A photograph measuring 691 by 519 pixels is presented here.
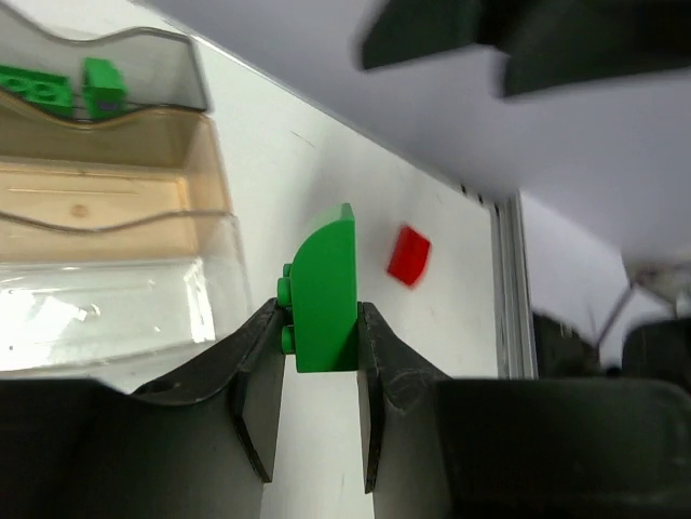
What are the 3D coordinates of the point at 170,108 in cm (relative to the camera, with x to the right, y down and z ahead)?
(-10.9, -10.1, 27.6)

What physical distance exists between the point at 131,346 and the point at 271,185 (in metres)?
0.182

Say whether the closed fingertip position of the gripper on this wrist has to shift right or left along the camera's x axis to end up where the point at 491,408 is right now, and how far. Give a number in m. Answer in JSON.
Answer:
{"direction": "right", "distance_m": 0.017}

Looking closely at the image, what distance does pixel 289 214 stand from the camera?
0.376 m

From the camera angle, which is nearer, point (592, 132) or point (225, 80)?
point (225, 80)

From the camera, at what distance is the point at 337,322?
0.419 ft

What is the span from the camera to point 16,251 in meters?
0.256

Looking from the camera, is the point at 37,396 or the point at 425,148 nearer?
the point at 37,396

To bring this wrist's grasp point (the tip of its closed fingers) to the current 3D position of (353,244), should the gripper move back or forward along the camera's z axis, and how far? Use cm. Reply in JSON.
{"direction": "back", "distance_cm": 2.7}

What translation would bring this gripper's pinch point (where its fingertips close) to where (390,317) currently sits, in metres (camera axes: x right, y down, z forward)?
(0.053, 0.032, 0.233)

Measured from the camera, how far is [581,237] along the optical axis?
0.617 metres

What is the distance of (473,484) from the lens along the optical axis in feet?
0.105

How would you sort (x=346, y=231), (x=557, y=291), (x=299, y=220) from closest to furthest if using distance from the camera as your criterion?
1. (x=346, y=231)
2. (x=299, y=220)
3. (x=557, y=291)

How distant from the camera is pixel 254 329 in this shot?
11.2 centimetres

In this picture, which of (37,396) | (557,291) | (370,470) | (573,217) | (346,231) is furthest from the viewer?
(573,217)

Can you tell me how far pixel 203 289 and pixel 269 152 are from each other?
6.08 inches

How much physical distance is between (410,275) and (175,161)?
22.7 centimetres

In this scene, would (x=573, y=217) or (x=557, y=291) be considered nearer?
(x=557, y=291)

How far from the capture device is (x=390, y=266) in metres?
0.402

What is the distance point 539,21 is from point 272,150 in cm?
30.7

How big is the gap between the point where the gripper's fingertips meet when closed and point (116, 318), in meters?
0.182

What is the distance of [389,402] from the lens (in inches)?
2.42

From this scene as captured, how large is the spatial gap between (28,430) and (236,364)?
5.7 centimetres

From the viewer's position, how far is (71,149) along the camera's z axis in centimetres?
28.2

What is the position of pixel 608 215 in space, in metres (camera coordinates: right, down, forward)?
(0.386, -0.068, 0.597)

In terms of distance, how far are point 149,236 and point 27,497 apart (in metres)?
0.295

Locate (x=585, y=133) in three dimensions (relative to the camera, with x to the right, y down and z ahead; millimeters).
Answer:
(293, -153, 496)
